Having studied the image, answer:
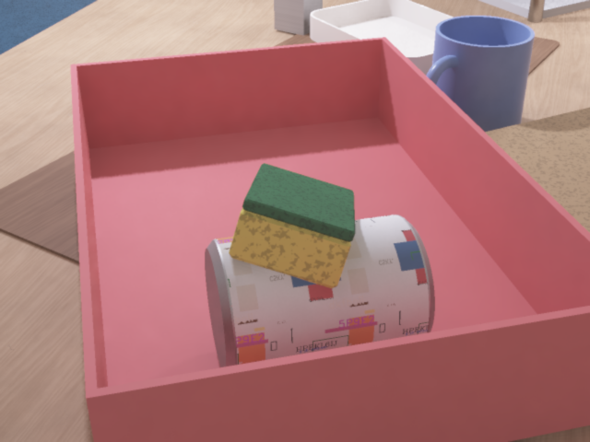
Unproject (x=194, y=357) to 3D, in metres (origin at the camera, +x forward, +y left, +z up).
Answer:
(0.453, 0.056, -0.076)

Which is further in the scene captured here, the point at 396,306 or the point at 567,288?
the point at 567,288

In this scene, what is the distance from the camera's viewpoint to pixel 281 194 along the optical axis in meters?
0.419

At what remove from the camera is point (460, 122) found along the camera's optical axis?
55.7 centimetres

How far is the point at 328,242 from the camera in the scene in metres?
0.396

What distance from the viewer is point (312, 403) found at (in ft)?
1.173

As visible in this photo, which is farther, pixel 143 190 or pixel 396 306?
pixel 143 190

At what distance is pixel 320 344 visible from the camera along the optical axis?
41.1cm

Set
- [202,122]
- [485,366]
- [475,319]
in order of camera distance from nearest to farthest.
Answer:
[485,366] → [475,319] → [202,122]

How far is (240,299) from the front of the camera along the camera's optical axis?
15.59 inches

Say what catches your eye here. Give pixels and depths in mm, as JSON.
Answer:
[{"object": "sponge", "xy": [295, 226], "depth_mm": 396}, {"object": "can", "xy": [315, 312], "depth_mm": 403}]

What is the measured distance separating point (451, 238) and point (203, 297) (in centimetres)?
17.5

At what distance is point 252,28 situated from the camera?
953 millimetres

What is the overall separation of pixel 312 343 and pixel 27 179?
0.328 meters

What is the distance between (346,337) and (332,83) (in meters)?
0.335

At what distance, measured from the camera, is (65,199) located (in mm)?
609

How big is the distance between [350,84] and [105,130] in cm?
21.0

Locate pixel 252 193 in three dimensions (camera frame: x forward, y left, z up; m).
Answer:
(0.404, 0.021, 0.013)
